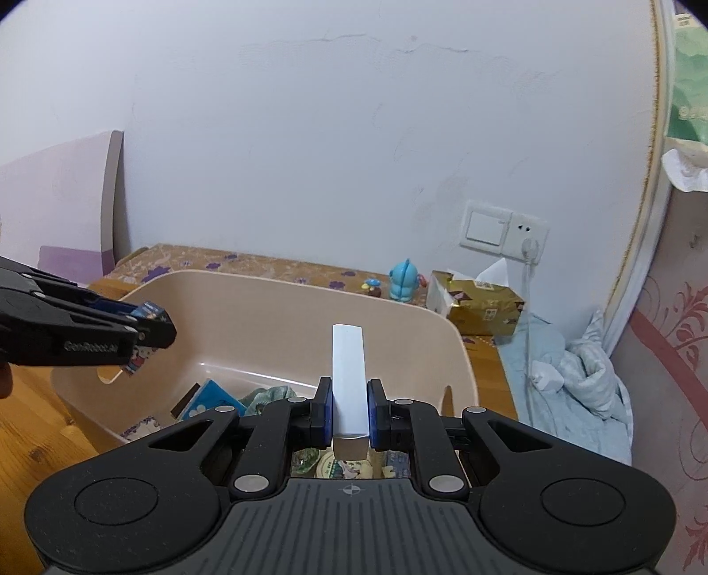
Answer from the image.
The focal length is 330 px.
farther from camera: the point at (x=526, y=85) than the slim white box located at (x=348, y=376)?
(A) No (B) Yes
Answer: (B) Yes
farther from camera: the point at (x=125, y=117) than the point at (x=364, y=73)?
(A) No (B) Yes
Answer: (B) Yes
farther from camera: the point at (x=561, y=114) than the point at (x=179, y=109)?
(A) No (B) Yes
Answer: (A) No
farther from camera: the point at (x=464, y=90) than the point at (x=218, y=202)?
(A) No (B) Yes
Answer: (A) No
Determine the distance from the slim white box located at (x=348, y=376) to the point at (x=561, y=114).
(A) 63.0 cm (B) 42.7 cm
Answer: (A) 63.0 cm
